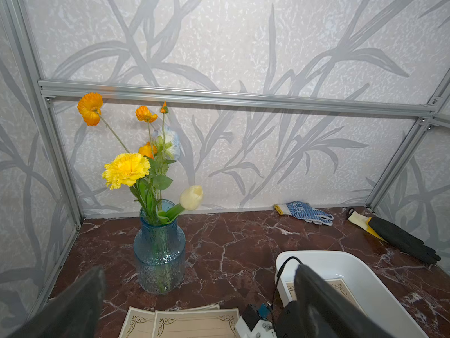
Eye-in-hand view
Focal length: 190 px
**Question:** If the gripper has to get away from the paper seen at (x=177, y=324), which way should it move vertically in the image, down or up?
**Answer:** up

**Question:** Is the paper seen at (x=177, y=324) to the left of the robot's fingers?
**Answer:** yep

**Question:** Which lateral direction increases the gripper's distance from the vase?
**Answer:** right

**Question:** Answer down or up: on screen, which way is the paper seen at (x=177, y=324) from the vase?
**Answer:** down

